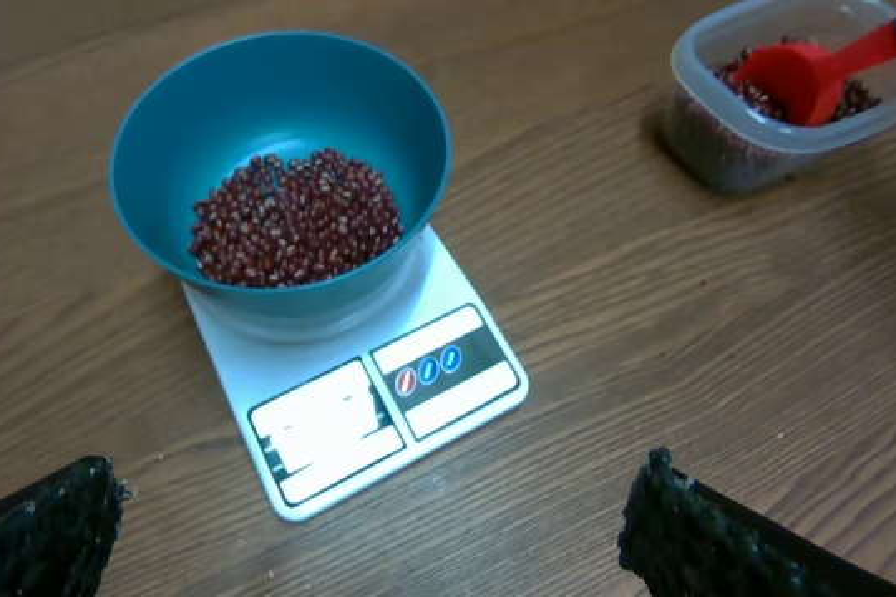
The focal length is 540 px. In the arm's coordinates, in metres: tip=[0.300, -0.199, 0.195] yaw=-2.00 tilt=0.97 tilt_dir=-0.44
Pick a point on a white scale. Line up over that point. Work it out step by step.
White scale: pixel (359, 388)
Going straight down, the gripper lands at: (377, 564)
Error right in the picture ≈ -0.010 m
Error up in the picture ≈ 0.084 m
Picture right, in the arm's axes = (cos(yaw), sin(yaw)) = (cos(-2.00), sin(-2.00)) = (-0.416, -0.909)
Picture up, in the arm's axes = (-sin(yaw), cos(yaw)) = (0.909, -0.416)
Move = error right × picture right + error up × picture up = -0.010 × (-0.416, -0.909) + 0.084 × (0.909, -0.416) = (0.081, -0.026) m
New position = tip + move = (0.300, -0.199) + (0.081, -0.026) = (0.381, -0.225) m
Distance to move = √(0.081² + (-0.026)²) = 0.085 m
Lined up already (within 0.02 m)? 0.085 ≥ 0.02, so no
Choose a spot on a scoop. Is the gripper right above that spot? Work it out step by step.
Scoop: pixel (798, 72)
Going straight down, the gripper lands at: (377, 564)
Error right in the picture ≈ 0.265 m
Error up in the picture ≈ 0.275 m
Picture right, in the arm's axes = (cos(yaw), sin(yaw)) = (cos(-2.00), sin(-2.00)) = (-0.416, -0.909)
Picture up, in the arm's axes = (-sin(yaw), cos(yaw)) = (0.909, -0.416)
Move = error right × picture right + error up × picture up = 0.265 × (-0.416, -0.909) + 0.275 × (0.909, -0.416) = (0.140, -0.355) m
New position = tip + move = (0.300, -0.199) + (0.140, -0.355) = (0.440, -0.554) m
Distance to move = √(0.140² + (-0.355)²) = 0.382 m
Lined up (within 0.02 m)? 0.382 ≥ 0.02, so no
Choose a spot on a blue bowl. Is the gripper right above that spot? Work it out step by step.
Blue bowl: pixel (289, 93)
Going straight down, the gripper lands at: (377, 564)
Error right in the picture ≈ -0.055 m
Error up in the picture ≈ 0.253 m
Picture right, in the arm's axes = (cos(yaw), sin(yaw)) = (cos(-2.00), sin(-2.00)) = (-0.416, -0.909)
Picture up, in the arm's axes = (-sin(yaw), cos(yaw)) = (0.909, -0.416)
Move = error right × picture right + error up × picture up = -0.055 × (-0.416, -0.909) + 0.253 × (0.909, -0.416) = (0.253, -0.055) m
New position = tip + move = (0.300, -0.199) + (0.253, -0.055) = (0.553, -0.254) m
Distance to move = √(0.253² + (-0.055)²) = 0.259 m
Lined up (within 0.02 m)? 0.259 ≥ 0.02, so no
